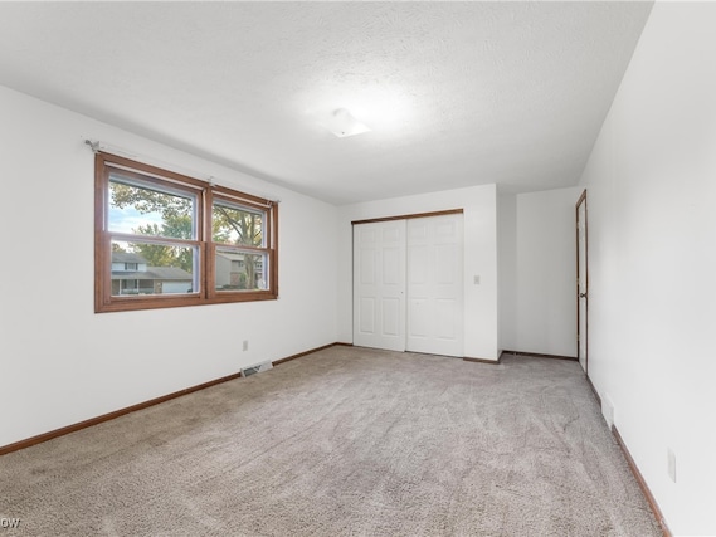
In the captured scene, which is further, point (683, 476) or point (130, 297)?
point (130, 297)

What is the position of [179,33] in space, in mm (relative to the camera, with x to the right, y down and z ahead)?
(-912, -1197, 1653)

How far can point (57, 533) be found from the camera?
1.45 metres

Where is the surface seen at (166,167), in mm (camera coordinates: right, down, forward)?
(-1798, -944, 3045)

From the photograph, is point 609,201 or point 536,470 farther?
point 609,201

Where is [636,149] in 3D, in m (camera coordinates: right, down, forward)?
(1.55, -0.67, 1.86)

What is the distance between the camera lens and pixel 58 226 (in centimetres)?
237

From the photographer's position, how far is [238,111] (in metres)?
2.43

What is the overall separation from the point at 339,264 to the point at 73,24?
14.3 feet

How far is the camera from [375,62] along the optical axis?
188 cm

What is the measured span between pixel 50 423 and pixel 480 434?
3.07m

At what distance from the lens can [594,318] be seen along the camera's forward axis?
10.3ft

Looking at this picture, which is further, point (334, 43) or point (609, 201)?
point (609, 201)

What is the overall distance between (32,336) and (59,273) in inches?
18.1

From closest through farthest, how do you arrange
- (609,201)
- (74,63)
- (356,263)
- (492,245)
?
(74,63) < (609,201) < (492,245) < (356,263)

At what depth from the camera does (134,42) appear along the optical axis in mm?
1711

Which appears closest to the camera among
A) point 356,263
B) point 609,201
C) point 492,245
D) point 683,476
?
point 683,476

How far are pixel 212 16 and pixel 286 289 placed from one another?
3363mm

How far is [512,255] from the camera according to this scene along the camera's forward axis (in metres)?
4.99

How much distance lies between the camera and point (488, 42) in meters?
1.74

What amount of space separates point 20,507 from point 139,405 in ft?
3.96

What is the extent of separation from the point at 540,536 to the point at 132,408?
3013 mm

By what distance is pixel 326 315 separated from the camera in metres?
5.38
